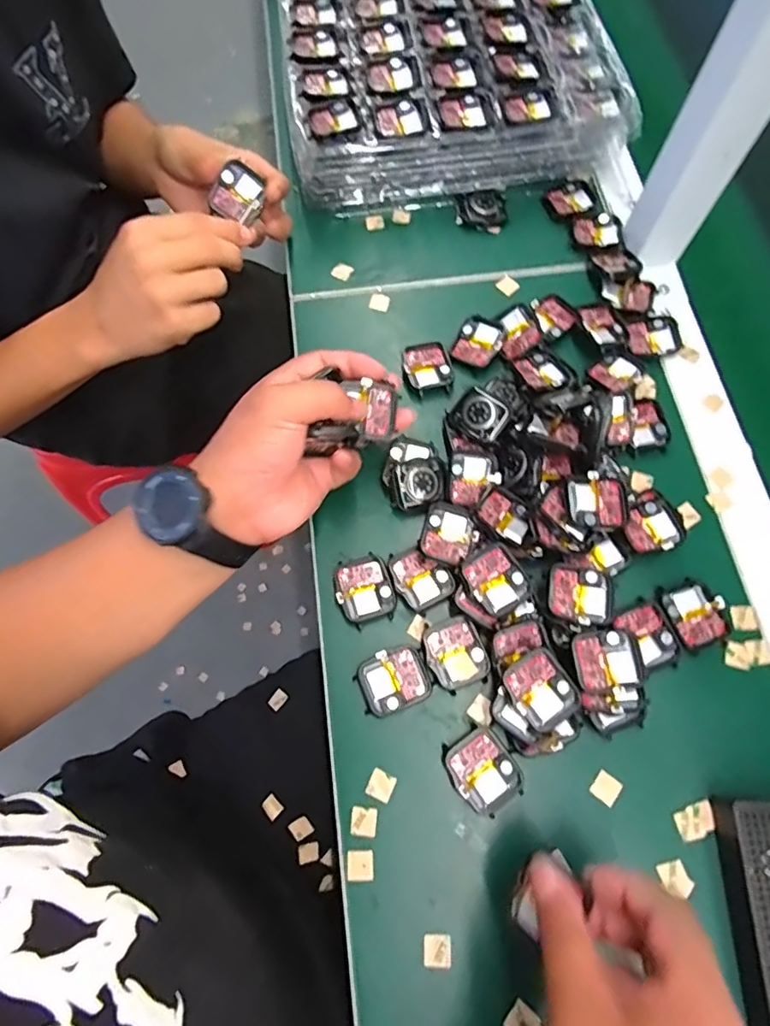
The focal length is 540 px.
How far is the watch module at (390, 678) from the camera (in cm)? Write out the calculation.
Edges: (361, 692), (425, 668)
Actual span ≈ 4.5 cm
Span in the image = √((425 − 361)² + (692 − 668)²) = 68 px
Distance from the camera = focal length × actual span ÷ span in the image = 540 × 4.5 ÷ 68 = 35.7 cm
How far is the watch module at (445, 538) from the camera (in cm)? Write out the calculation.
Edges: (459, 507), (439, 562)
Actual span ≈ 4.1 cm
Span in the image = √((459 − 439)² + (562 − 507)²) = 59 px
Distance from the camera = focal length × actual span ÷ span in the image = 540 × 4.1 ÷ 59 = 37.5 cm
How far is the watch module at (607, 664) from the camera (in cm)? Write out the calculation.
Edges: (574, 666), (643, 666)
Actual span ≈ 4.3 cm
Span in the image = 643 − 574 = 69 px
Distance from the camera = focal length × actual span ÷ span in the image = 540 × 4.3 ÷ 69 = 33.7 cm
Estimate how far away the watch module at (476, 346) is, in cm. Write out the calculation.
Edges: (489, 321), (466, 366)
Actual span ≈ 4.1 cm
Span in the image = √((489 − 466)² + (366 − 321)²) = 51 px
Distance from the camera = focal length × actual span ÷ span in the image = 540 × 4.1 ÷ 51 = 43.4 cm
